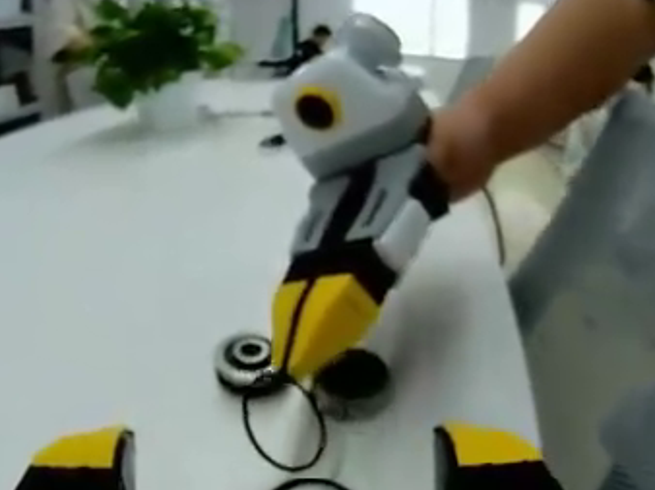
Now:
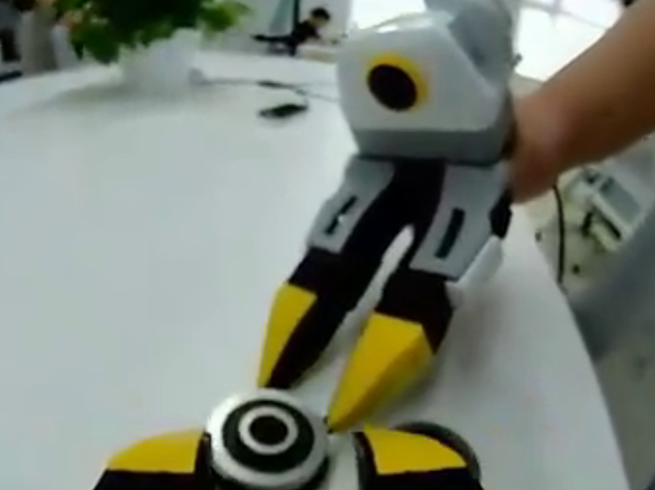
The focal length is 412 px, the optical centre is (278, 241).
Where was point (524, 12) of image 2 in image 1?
[520, 7]
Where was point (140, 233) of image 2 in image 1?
[167, 248]
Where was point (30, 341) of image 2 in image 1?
[95, 323]
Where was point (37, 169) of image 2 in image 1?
[79, 206]
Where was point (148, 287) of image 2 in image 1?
[175, 284]
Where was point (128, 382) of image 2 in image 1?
[164, 341]
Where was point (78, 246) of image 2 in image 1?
[122, 261]
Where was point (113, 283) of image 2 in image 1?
[150, 283]
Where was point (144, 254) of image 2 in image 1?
[171, 263]
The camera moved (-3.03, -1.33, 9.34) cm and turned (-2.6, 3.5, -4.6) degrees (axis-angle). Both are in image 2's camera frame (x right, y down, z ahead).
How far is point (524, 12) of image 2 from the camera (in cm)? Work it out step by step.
Match in image 1: (520, 7)
Lens distortion: too large to triangulate
Depth: about 380.6 cm
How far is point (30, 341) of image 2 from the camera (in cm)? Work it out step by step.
Match in image 1: (95, 323)
Lens distortion: too large to triangulate
Depth: about 16.9 cm
